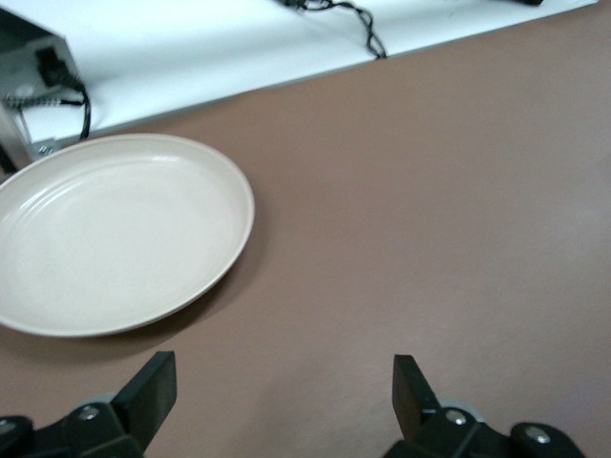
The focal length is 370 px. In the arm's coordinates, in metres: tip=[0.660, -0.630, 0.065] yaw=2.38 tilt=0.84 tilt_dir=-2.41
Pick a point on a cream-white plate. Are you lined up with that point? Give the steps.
Cream-white plate: pixel (105, 234)
Spot straight below the gripper: (281, 420)
Offset right in the image ≈ -0.145 m
Offset up in the image ≈ 0.133 m
Image right, in the arm's axes = (cos(yaw), sin(yaw)) = (cos(2.38), sin(2.38)) = (-0.724, 0.690)
Image up, in the arm's axes = (-sin(yaw), cos(yaw)) = (-0.690, -0.724)
Move = offset right × image right + offset up × image up = -0.145 × (-0.724, 0.690) + 0.133 × (-0.690, -0.724) = (0.013, -0.196) m
New position = tip + move = (0.660, -0.630) + (0.013, -0.196) = (0.673, -0.826) m
Distance to move = √(0.013² + (-0.196)²) = 0.196 m
Lined up (within 0.02 m)? 0.196 ≥ 0.02, so no
